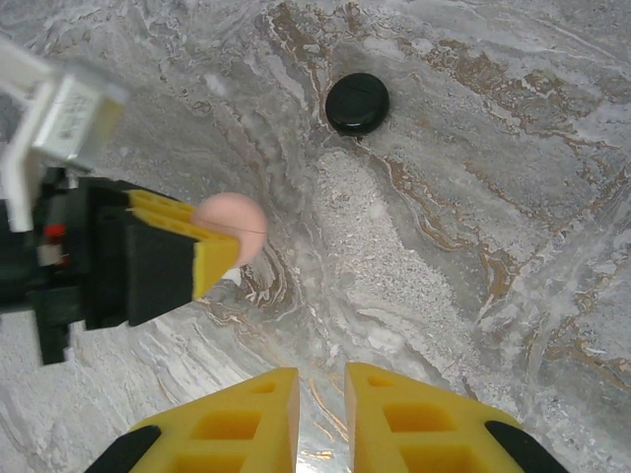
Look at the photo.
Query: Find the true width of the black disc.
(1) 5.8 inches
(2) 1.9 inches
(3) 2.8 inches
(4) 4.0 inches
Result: (2) 1.9 inches
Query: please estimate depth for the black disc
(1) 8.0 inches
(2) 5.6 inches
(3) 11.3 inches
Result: (3) 11.3 inches
